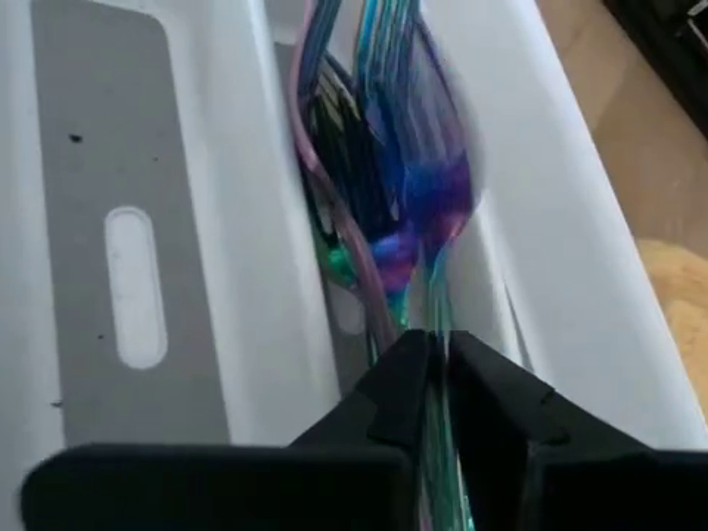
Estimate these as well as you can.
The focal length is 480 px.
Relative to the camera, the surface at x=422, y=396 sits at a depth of 7.3 centimetres.
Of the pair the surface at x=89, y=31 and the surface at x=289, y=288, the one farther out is the surface at x=89, y=31.
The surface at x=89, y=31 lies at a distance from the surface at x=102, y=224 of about 6.0 centimetres.
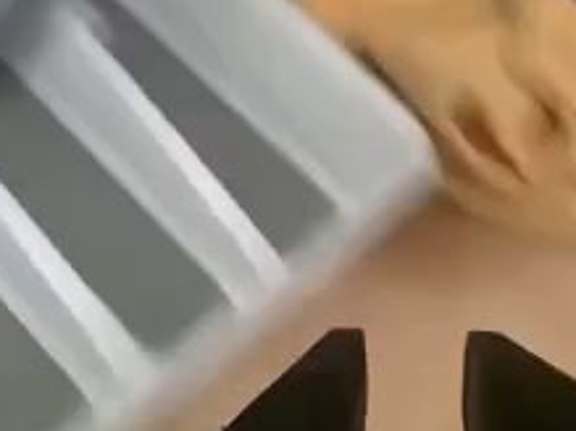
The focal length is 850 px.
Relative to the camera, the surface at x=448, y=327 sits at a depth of 31.5 centimetres.
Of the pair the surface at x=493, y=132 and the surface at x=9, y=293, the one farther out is the surface at x=493, y=132.
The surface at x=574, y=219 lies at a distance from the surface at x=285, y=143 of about 12.3 centimetres.
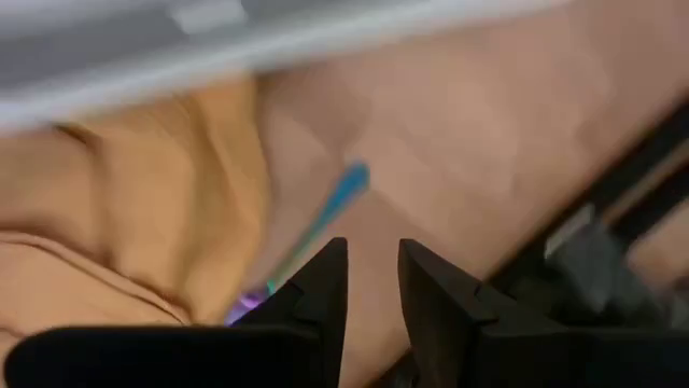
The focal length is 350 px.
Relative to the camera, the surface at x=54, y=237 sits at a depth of 25.8 centimetres.
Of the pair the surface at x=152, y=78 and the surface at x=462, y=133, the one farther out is the surface at x=462, y=133.
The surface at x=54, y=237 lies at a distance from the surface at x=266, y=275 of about 16.7 centimetres.
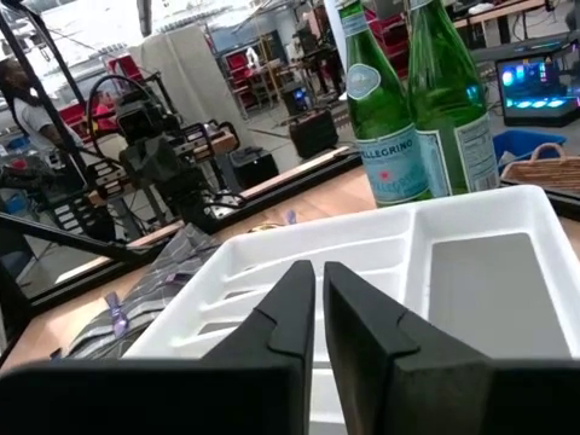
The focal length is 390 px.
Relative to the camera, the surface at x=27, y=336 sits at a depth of 65.2 centimetres.
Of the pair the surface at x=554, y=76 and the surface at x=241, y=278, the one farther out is the surface at x=554, y=76.
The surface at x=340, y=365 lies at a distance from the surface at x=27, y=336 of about 74.7 centimetres.
